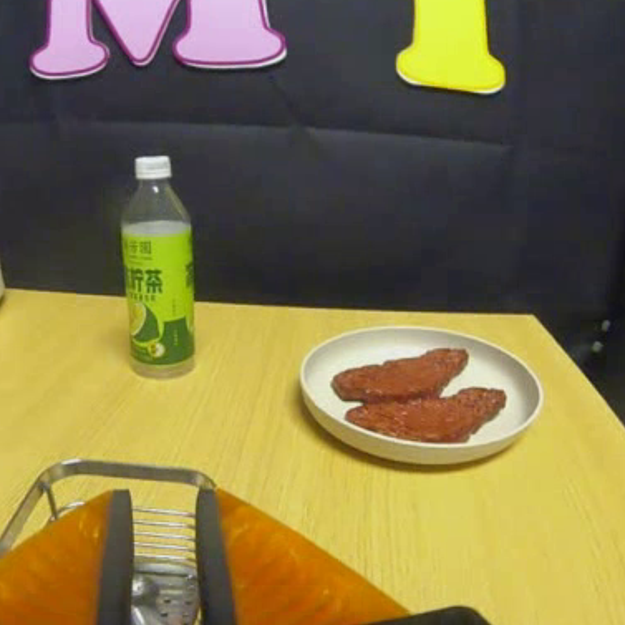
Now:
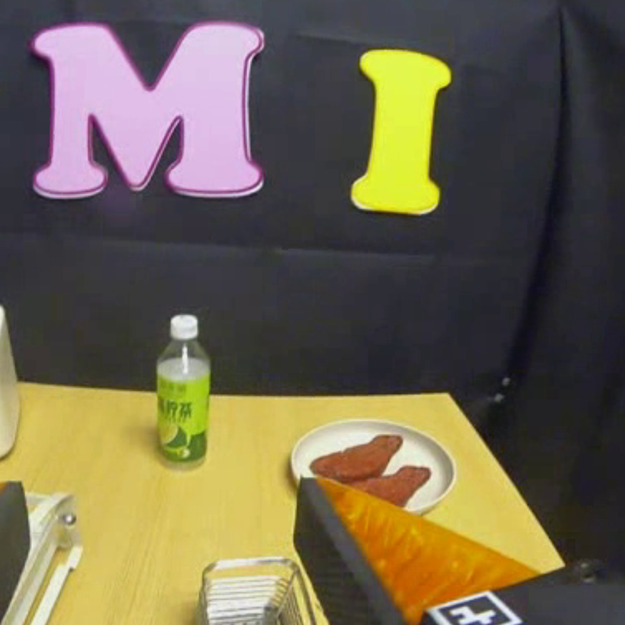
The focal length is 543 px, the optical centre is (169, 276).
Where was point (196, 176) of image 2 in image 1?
[207, 47]
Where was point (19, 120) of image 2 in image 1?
[18, 7]
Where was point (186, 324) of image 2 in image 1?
[156, 163]
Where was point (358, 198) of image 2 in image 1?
[405, 71]
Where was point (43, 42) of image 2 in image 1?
out of view
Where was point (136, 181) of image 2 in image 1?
[140, 55]
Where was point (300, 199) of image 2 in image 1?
[334, 74]
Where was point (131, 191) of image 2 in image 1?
[136, 67]
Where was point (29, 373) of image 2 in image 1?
[23, 278]
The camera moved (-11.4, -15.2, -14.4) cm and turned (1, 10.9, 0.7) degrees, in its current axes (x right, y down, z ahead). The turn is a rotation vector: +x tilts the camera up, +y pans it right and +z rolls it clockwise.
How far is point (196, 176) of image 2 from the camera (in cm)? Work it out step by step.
In image 1: (207, 47)
Lens distortion: too large to triangulate
Estimated depth ≈ 78.5 cm
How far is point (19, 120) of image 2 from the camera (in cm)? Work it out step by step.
In image 1: (18, 7)
Lens distortion: too large to triangulate
Estimated depth ≈ 75.9 cm
